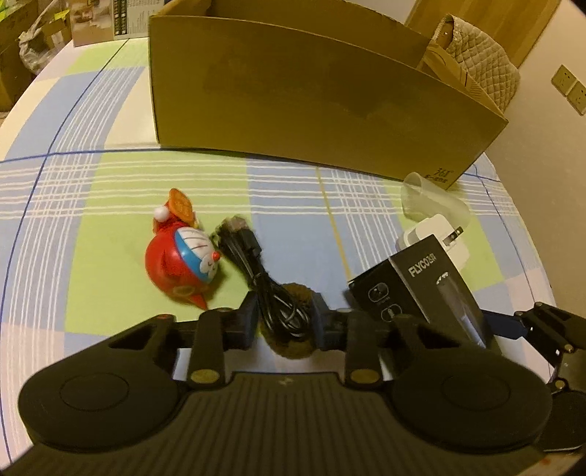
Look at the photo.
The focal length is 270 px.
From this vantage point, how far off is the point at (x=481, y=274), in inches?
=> It's about 9.8 inches away.
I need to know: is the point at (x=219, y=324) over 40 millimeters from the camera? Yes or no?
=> Yes.
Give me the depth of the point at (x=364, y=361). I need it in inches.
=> It's 2.6 inches away.
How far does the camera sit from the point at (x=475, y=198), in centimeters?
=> Around 31.9 centimeters.
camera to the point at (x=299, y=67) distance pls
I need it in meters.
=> Around 0.166 meters.
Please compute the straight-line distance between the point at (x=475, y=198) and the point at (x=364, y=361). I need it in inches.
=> I'd say 14.3 inches.
